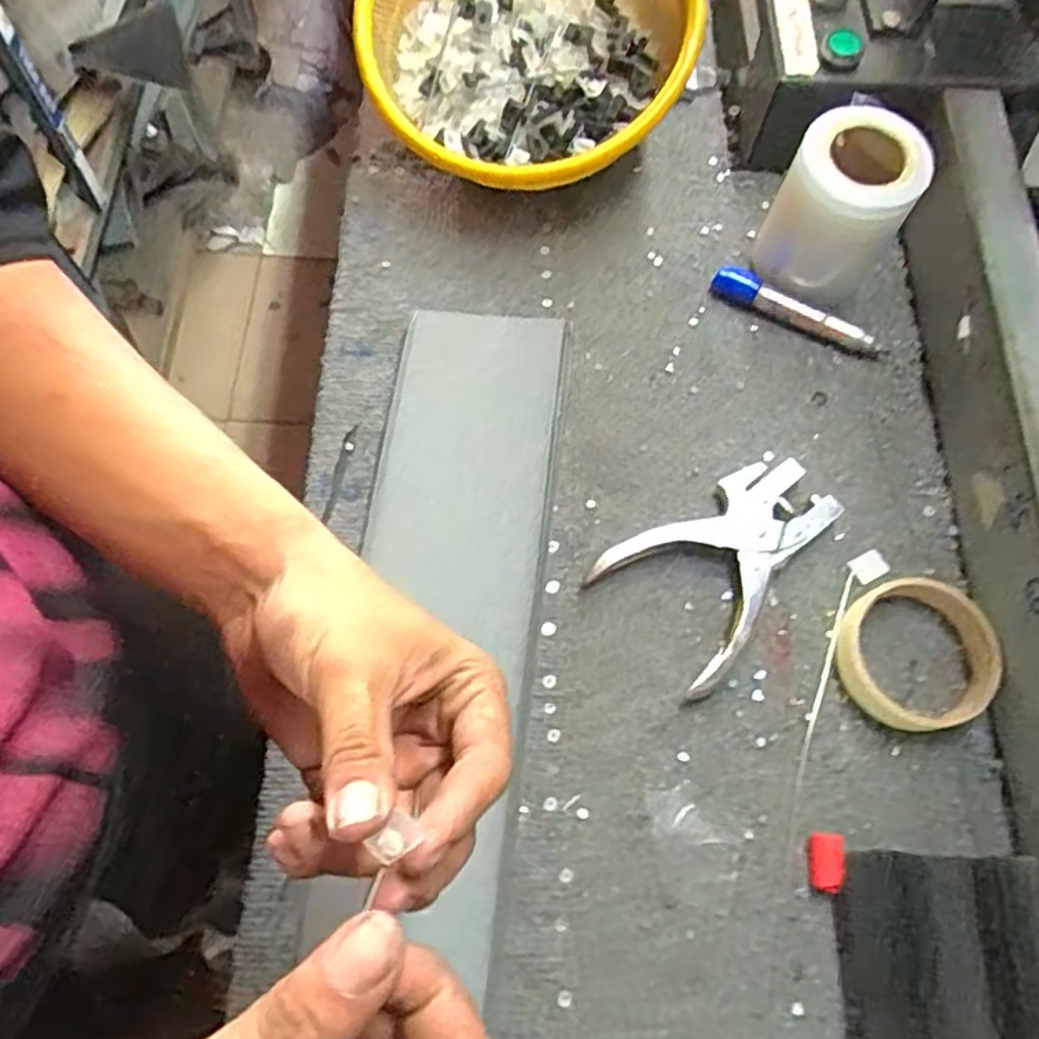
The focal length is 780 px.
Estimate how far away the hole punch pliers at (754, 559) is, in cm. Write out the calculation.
Edge pixels: (583, 582), (843, 509)
Actual span across the view ~ 16.4 cm
Span in pixels = sqrt((843 - 583)**2 + (582 - 509)**2) = 270 px
Distance from the camera = focal length * actual span / span in pixels = 780 * 16.4 / 270 = 47.4 cm
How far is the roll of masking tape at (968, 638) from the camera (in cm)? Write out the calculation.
Edge pixels: (833, 656), (1002, 656)
Actual span across the view ~ 9.9 cm
Span in pixels = 1002 - 833 = 169 px
Distance from the camera = focal length * actual span / span in pixels = 780 * 9.9 / 169 = 45.7 cm
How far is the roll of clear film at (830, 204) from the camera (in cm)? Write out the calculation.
Edge pixels: (891, 111), (798, 296)
Actual span across the view ~ 13.9 cm
Span in pixels = sqrt((891 - 798)**2 + (296 - 111)**2) = 207 px
Distance from the camera = focal length * actual span / span in pixels = 780 * 13.9 / 207 = 52.4 cm
